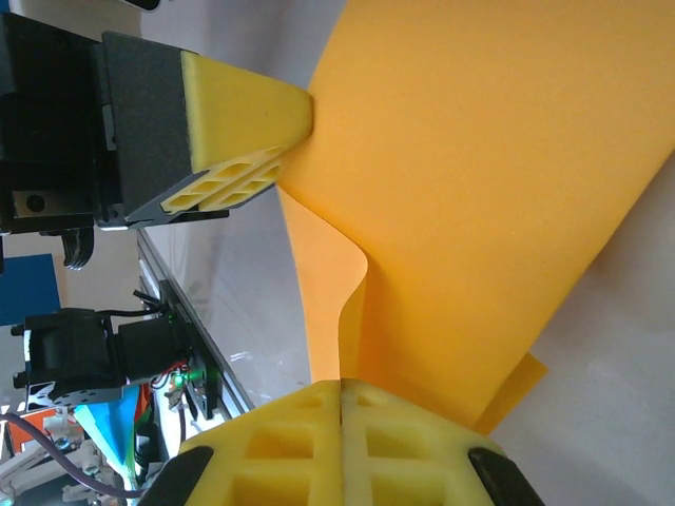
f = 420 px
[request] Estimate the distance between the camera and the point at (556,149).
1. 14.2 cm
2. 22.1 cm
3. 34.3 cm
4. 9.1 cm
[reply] 4. 9.1 cm
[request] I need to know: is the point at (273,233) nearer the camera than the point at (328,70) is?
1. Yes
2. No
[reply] 2. No
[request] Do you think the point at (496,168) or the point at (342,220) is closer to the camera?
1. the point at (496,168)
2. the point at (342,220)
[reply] 1. the point at (496,168)
